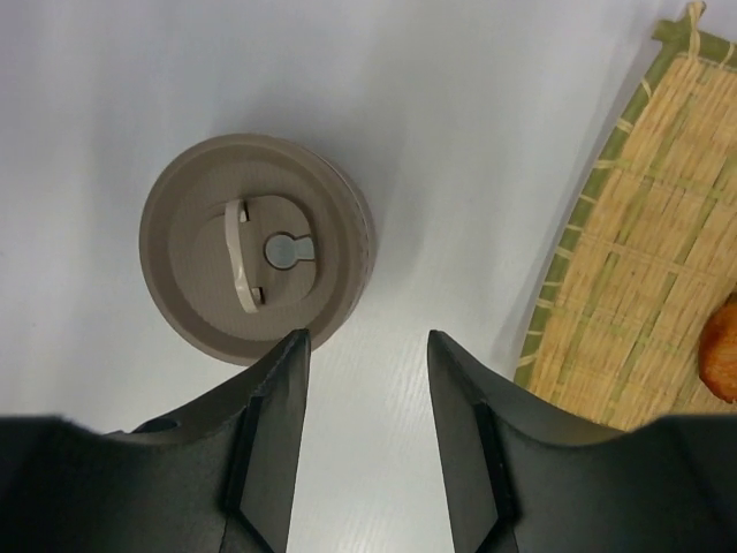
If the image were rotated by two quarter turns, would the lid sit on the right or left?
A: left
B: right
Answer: B
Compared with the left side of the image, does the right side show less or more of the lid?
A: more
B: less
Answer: B
